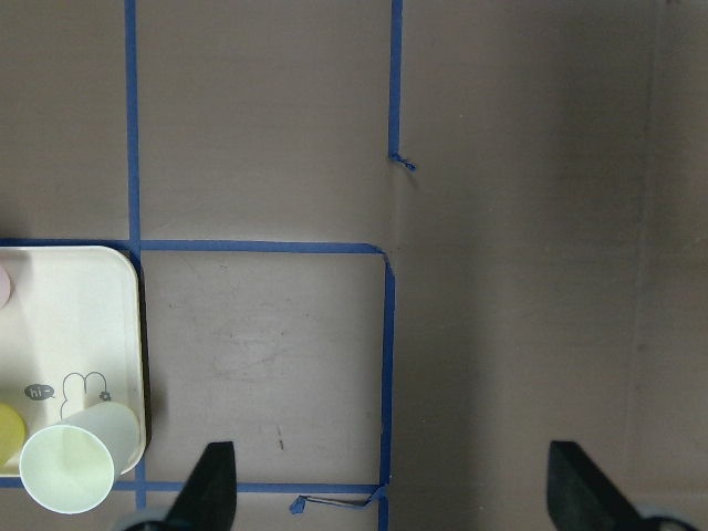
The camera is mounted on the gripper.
In image space from the wrist cam, does the gripper go up or down toward the cup @ (72, 461)? -> down
How deep is the cup @ (72, 461) relative to the fingertips, in the gripper's pointing direction? A rough figure will do. -> 0.29 meters
Is the cup @ (72, 461) positioned to the left or right of the gripper in this frame? -> left
